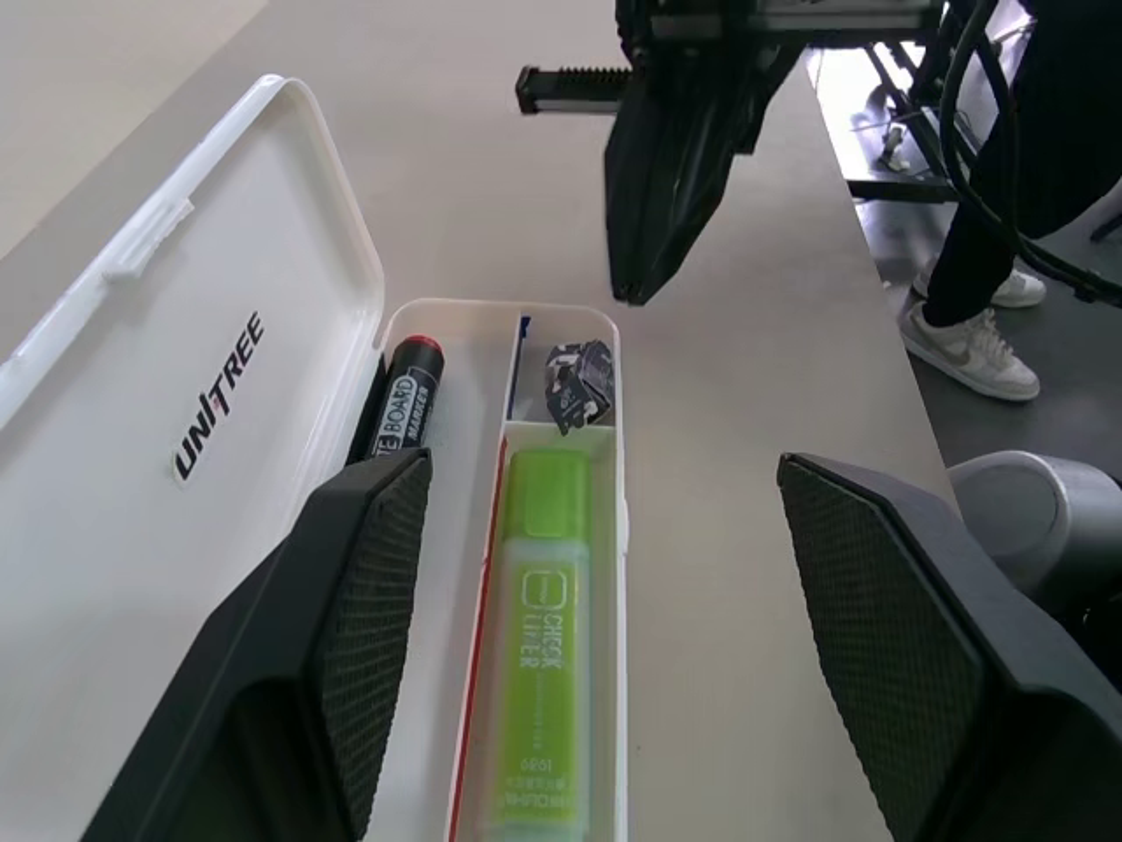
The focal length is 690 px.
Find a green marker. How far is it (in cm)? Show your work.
Location: (539, 727)
Endpoints: (497, 645), (588, 646)
Span in the image = √((588 - 497)² + (646 - 645)²) = 91 px
Physical span ≈ 2.2 cm
Distance from the camera = focal length × physical span / span in the image = 690 × 2.2 / 91 = 16.7 cm
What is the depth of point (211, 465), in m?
0.16
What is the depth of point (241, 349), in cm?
17.3
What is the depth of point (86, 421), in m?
0.12
